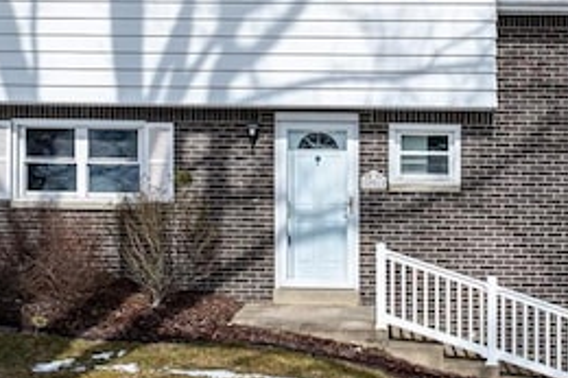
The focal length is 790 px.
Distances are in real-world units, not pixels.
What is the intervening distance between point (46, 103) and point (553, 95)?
242 inches

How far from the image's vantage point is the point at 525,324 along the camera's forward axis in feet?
26.8

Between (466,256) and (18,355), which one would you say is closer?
(18,355)

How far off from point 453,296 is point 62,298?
4.42m

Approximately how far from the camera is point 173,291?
394 inches

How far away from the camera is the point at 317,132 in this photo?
9799 millimetres

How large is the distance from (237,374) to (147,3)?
4.69m

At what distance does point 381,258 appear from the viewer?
8705mm

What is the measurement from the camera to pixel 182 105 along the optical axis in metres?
9.79

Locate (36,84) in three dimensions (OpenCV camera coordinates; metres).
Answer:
(-2.93, -1.28, 9.98)

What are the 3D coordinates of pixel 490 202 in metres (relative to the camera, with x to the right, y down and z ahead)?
(2.51, 0.16, 9.36)

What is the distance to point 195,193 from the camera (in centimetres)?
1002

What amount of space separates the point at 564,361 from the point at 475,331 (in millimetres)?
1086

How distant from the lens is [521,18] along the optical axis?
30.1 ft

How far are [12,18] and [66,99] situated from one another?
115 centimetres

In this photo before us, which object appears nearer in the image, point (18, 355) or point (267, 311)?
point (18, 355)

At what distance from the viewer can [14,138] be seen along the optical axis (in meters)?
10.4

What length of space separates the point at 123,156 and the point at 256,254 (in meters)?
2.09

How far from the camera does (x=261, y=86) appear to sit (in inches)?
375

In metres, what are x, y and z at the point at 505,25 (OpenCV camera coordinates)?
(2.68, -1.98, 9.21)
